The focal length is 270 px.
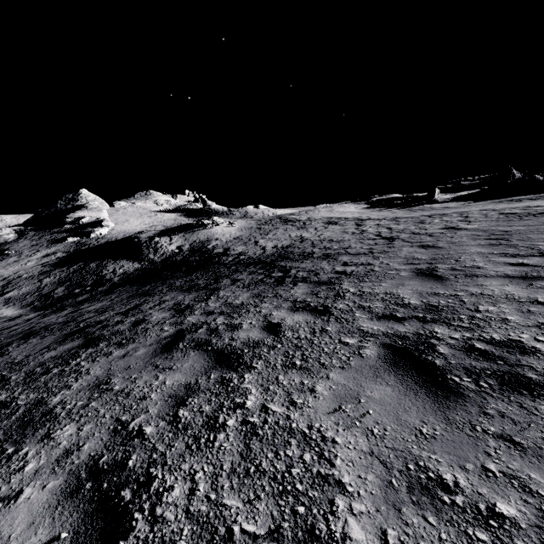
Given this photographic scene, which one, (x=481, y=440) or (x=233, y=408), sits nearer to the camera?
(x=481, y=440)

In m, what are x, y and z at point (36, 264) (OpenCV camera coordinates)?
(-28.89, -0.89, 33.44)

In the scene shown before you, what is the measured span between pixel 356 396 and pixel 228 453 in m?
1.32

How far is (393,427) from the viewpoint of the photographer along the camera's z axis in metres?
2.27

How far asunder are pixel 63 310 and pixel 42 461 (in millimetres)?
14159

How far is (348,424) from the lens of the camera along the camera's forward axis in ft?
7.80

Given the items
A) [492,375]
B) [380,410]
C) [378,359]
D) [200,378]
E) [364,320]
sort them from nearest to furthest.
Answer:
[380,410]
[492,375]
[378,359]
[200,378]
[364,320]

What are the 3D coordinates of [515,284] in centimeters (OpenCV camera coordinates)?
(449, 23, 502)

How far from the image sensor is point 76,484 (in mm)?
2264

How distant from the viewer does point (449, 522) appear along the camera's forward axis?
1.55m

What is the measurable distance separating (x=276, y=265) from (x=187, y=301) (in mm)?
4743

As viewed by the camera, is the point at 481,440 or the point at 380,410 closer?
the point at 481,440

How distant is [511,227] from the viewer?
1134cm

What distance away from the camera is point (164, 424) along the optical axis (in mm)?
2811

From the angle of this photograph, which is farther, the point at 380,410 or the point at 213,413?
the point at 213,413

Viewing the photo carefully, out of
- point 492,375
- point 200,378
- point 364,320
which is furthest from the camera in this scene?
point 364,320

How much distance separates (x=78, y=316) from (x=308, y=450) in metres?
11.0

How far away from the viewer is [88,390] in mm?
3844

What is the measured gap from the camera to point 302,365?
137 inches

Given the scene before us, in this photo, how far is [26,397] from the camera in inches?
159

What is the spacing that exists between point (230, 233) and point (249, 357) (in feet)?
98.3

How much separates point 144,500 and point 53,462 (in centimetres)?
124

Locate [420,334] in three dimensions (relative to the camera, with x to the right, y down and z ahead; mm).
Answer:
(2041, 860, 3742)
